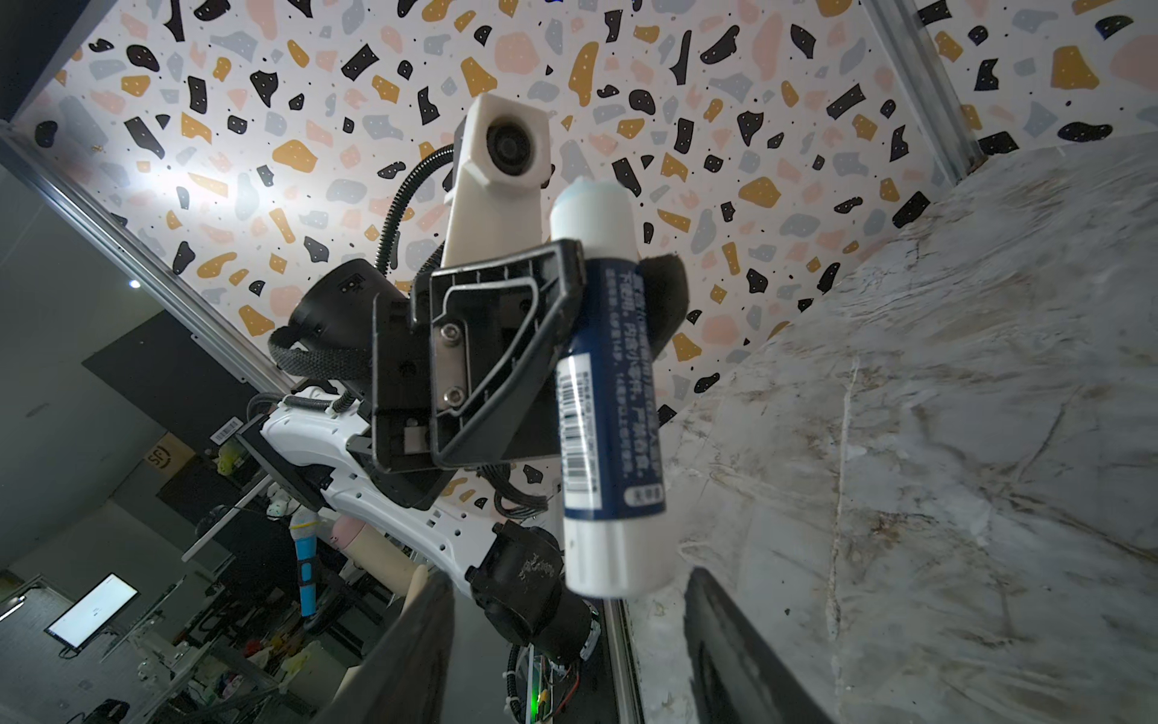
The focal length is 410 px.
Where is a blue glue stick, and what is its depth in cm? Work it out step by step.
Location: (617, 529)
Endpoints: (602, 182), (621, 597)
Span in the image = sqrt((621 - 602)^2 + (597 - 182)^2) = 415 px
Real span ≈ 9.1 cm
Distance from the camera = focal length * real span / span in the image = 410 * 9.1 / 415 = 9.0 cm
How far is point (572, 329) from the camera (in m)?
0.10
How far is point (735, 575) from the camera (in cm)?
38.0
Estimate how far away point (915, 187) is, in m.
0.63
